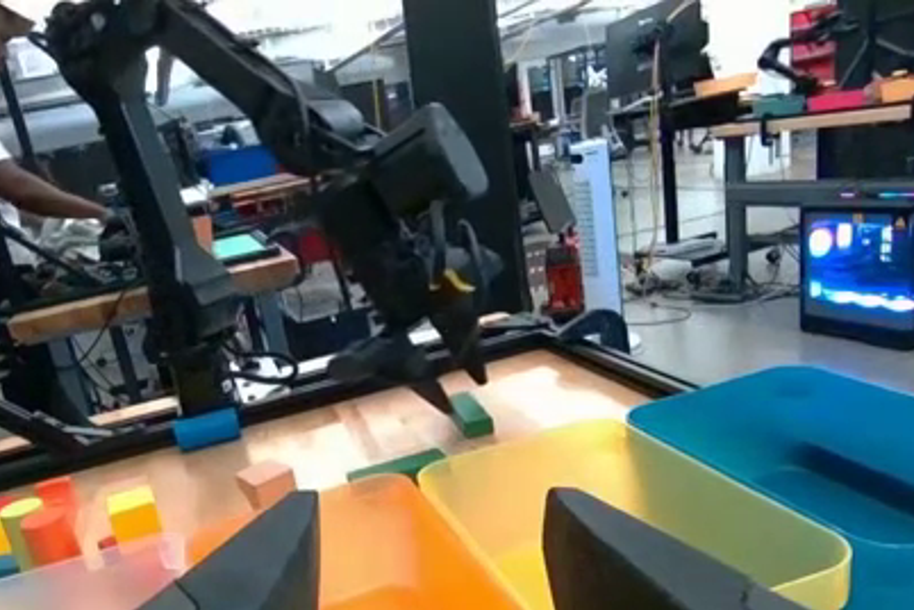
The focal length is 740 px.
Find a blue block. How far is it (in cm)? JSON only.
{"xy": [212, 429], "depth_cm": 75.7}
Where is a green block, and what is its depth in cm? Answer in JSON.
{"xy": [471, 417], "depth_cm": 66.0}
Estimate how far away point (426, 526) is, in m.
0.383
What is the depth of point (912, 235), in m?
2.650
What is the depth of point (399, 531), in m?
0.434
